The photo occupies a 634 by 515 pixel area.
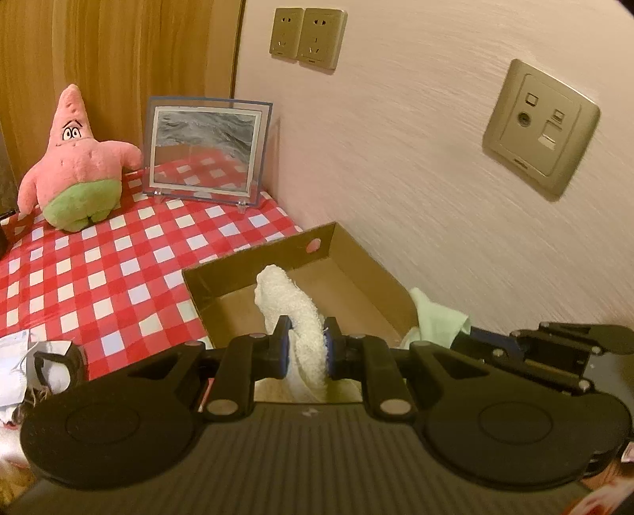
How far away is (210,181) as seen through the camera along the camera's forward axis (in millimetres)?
467

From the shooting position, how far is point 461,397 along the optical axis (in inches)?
2.24

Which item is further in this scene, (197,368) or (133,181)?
(133,181)

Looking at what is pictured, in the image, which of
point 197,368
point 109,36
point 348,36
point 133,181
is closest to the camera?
point 197,368

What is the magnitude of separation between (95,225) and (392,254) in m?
0.462

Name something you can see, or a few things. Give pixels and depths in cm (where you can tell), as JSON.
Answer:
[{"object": "plush", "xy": [75, 166], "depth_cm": 32.5}, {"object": "white mask", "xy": [14, 352]}, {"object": "dark strap", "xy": [52, 356]}, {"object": "box", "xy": [253, 261], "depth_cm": 34.7}, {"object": "wall", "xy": [416, 158], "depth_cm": 27.7}, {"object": "bench", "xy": [99, 269], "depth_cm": 34.4}]

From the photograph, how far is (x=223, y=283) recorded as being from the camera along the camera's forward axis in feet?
1.108

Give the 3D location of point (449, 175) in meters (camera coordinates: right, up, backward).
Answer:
(0.133, 0.073, -0.252)

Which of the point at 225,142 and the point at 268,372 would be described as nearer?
the point at 268,372

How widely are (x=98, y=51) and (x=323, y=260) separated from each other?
54.4 cm

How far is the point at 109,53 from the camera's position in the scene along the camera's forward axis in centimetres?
34.0

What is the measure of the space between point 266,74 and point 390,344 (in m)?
0.471

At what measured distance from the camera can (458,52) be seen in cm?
19.3

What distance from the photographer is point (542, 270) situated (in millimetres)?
196

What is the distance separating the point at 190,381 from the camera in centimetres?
7.1

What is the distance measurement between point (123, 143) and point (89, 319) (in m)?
0.303

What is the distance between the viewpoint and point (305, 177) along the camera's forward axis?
0.449 metres

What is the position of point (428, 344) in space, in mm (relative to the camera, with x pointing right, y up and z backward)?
(41, -31, -91)
